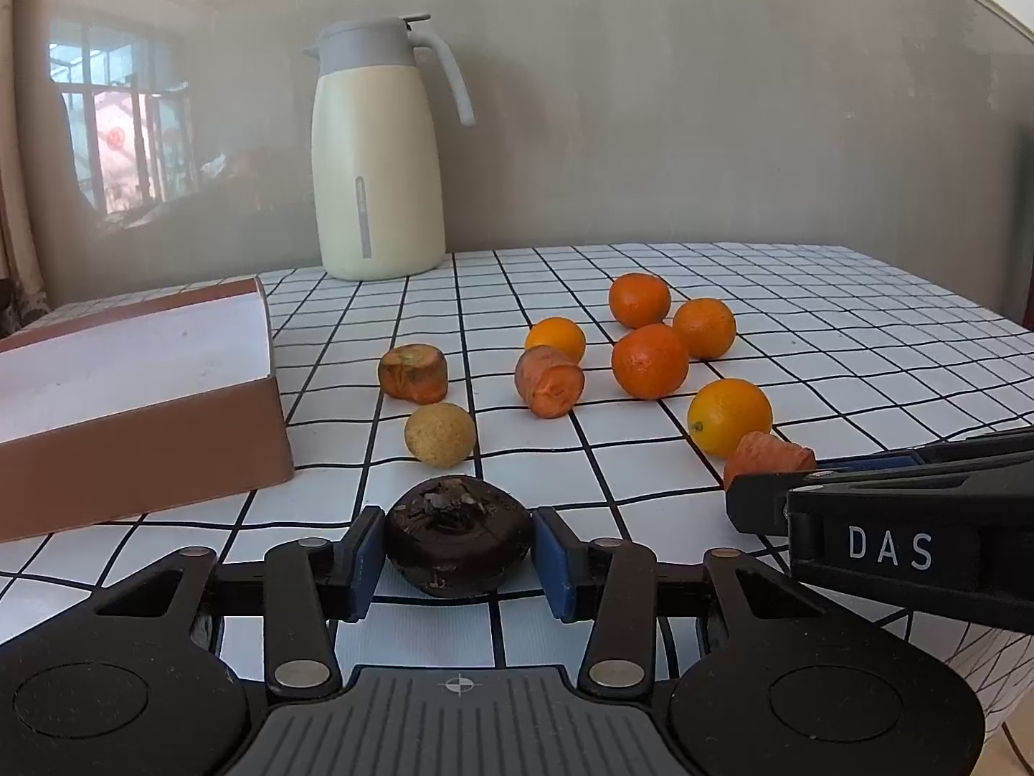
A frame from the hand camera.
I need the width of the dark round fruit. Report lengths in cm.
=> 3.5
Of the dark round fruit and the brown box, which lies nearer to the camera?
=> dark round fruit
